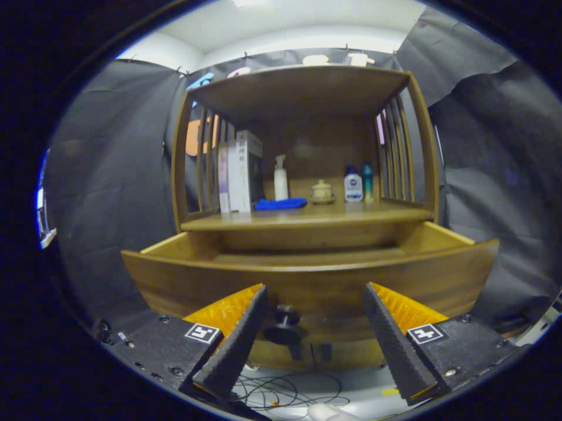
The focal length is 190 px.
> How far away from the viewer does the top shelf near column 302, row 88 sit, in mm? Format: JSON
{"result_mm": 399}
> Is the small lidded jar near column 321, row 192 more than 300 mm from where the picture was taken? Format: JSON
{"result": true}
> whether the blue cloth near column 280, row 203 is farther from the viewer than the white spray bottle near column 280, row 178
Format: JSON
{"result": false}
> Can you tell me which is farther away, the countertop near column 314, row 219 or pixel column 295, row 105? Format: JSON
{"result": "pixel column 295, row 105"}
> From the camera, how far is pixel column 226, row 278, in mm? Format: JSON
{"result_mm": 160}
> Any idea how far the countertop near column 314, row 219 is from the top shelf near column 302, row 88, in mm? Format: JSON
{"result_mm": 401}
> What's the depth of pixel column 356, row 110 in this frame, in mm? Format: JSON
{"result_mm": 516}
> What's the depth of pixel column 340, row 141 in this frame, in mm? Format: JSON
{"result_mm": 610}
